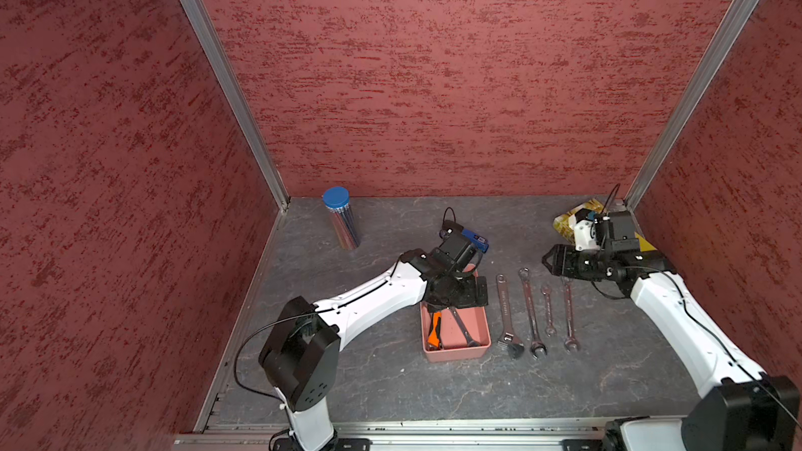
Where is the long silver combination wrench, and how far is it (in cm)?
(515, 348), 91.3 cm
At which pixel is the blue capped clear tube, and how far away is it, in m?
(336, 199), 0.954 m
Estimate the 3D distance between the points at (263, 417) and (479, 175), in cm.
88.3
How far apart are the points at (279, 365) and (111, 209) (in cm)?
43.2
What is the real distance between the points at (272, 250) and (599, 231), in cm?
95.0
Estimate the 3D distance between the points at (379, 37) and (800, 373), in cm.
111.1
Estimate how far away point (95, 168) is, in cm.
59.0
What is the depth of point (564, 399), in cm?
84.0
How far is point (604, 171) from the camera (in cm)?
117.8
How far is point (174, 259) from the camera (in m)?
0.769
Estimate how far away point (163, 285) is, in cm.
73.9
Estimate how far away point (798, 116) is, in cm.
69.2
